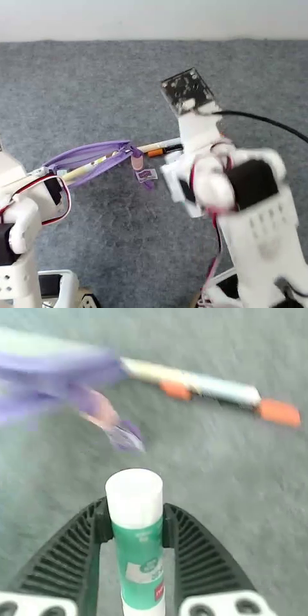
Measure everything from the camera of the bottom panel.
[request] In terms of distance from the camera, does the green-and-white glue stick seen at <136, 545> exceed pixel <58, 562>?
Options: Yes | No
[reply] Yes
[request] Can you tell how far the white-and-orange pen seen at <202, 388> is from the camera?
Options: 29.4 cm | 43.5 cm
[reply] 29.4 cm
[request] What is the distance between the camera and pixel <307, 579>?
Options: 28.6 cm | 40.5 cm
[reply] 28.6 cm
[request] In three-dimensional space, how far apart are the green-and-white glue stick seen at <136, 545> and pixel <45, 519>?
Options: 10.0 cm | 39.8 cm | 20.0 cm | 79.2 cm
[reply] 20.0 cm
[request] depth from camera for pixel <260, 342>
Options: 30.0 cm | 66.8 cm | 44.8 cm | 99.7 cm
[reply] 30.0 cm
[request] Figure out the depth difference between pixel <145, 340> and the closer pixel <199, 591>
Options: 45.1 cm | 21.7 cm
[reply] 21.7 cm
